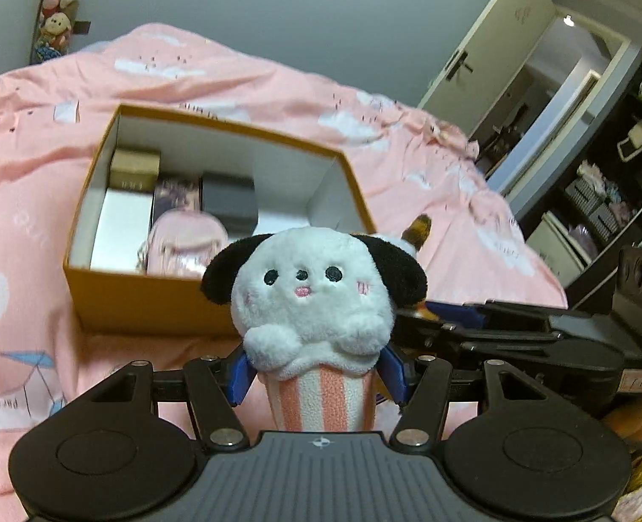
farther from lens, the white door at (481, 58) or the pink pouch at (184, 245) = The white door.
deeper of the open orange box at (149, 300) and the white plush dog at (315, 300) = The open orange box.
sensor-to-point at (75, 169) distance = 260 millimetres.
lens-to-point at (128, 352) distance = 239 millimetres.
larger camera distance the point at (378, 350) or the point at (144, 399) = The point at (378, 350).
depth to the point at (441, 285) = 364 millimetres.
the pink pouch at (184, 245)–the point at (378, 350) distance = 220 millimetres.
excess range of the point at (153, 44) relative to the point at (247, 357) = 554 millimetres.
